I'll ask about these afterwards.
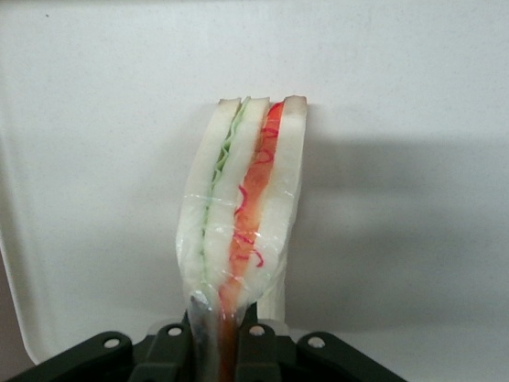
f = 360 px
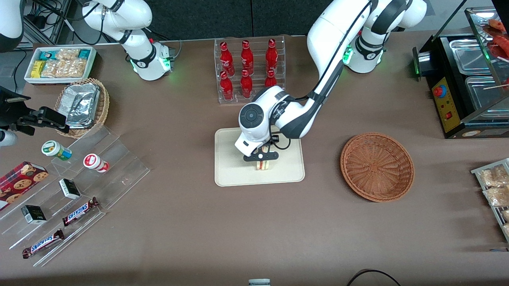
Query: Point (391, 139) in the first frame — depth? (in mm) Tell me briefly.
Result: Its depth is about 200 millimeters.
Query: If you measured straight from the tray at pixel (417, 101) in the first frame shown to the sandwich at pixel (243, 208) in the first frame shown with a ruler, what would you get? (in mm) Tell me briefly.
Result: I'd say 115 millimeters.
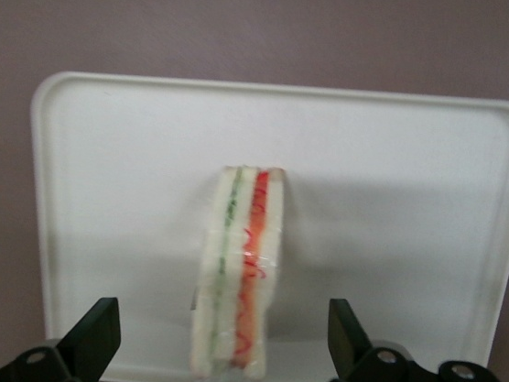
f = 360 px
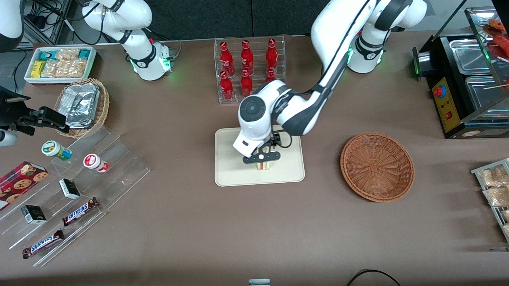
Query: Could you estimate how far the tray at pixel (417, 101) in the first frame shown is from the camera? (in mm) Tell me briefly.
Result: Somewhere near 193 millimeters.
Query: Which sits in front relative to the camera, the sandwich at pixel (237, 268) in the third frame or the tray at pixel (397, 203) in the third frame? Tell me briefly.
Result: I'd say the sandwich.
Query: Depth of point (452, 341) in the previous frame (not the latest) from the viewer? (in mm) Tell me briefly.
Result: Estimated at 301 millimeters.
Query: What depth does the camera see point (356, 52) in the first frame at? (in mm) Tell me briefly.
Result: Its depth is about 189 millimeters.
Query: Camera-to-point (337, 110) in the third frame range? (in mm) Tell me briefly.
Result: Point (337, 110) in the third frame sits about 267 millimeters away.
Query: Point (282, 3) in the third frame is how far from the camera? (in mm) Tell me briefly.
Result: Roughly 255 millimeters.
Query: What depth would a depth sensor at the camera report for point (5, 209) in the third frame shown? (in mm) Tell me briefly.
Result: Its depth is about 301 millimeters.
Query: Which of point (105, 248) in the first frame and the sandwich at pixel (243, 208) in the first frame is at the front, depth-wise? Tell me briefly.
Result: The sandwich at pixel (243, 208) in the first frame is closer to the camera.
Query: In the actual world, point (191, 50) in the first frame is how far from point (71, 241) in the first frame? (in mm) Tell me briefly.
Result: Roughly 151 millimeters in a straight line.
